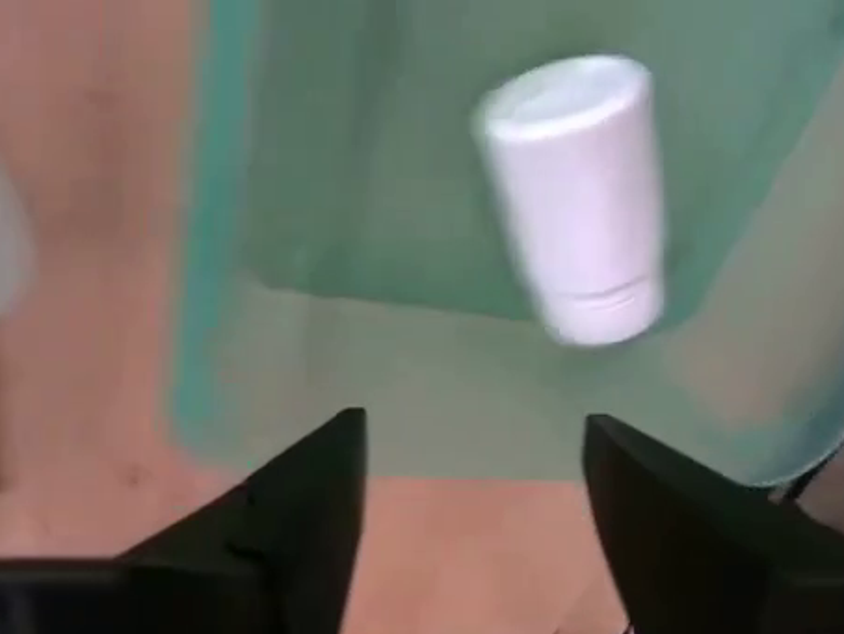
Q1. Tell me whether the white pill bottle @ (577, 196) is left or right of the end effector.
A1. right

Q2. How much up-down offset separates the white pill bottle @ (577, 196) from the TCP's approach line in the tool frame? A rough figure will do.
A2. up by 37 mm

